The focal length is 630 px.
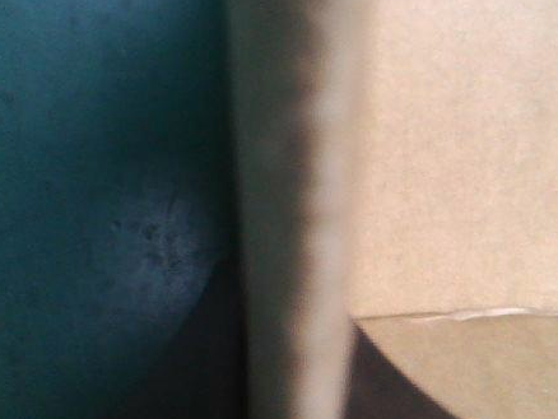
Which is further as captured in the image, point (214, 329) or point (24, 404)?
point (24, 404)

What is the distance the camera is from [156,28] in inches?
6.84

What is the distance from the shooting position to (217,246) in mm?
195

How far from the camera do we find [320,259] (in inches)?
7.42

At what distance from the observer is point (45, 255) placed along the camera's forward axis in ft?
0.611

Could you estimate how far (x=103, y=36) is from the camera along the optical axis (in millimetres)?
172

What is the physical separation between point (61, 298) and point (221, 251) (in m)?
0.049

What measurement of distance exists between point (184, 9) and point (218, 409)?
129 mm

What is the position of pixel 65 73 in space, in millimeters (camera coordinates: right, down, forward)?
(-60, -38, 173)

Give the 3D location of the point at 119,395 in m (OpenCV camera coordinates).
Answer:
(-0.050, 0.057, 0.204)

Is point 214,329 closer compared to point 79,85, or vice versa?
point 214,329

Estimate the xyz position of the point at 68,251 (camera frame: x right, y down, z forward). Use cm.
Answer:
(-6.2, 1.2, 18.7)

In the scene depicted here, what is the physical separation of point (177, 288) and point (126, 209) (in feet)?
0.097

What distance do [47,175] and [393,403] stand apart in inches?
5.31

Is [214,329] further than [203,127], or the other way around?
[203,127]

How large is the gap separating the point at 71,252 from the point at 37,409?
0.167ft

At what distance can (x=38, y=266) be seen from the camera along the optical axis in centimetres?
18.7

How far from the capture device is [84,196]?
0.184 meters

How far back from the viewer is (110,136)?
180 millimetres

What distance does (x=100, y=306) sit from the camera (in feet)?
0.638
